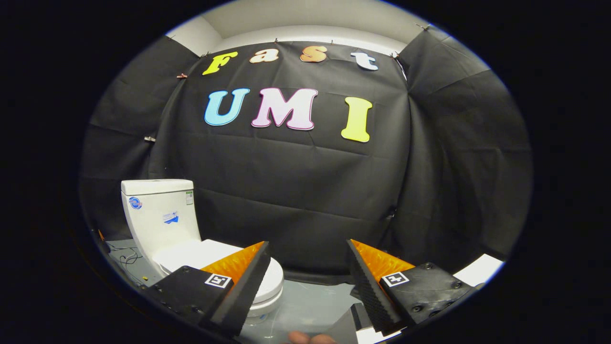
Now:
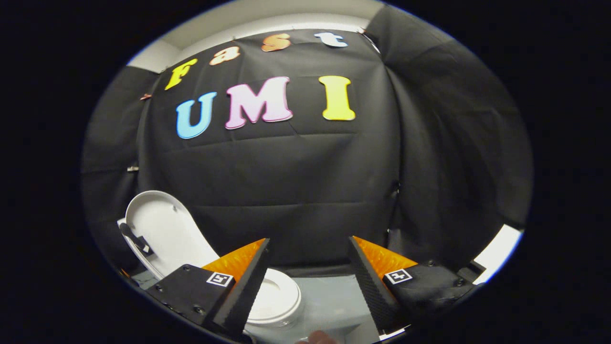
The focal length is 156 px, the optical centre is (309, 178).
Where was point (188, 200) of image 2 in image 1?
[196, 181]
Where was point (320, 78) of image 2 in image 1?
[346, 98]
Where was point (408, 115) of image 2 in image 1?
[418, 146]
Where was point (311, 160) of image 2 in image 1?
[321, 171]
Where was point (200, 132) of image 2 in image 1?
[225, 122]
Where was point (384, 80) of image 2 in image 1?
[404, 109]
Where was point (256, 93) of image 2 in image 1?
[285, 100]
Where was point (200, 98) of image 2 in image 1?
[234, 91]
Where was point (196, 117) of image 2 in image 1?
[226, 108]
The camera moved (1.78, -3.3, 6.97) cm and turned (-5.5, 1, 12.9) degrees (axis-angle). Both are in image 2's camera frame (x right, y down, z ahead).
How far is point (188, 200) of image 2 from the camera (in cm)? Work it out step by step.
In image 1: (196, 181)
Lens distortion: too large to triangulate
Depth: about 74.5 cm
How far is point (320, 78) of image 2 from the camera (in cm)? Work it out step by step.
In image 1: (346, 98)
Lens distortion: too large to triangulate
Depth: about 74.9 cm
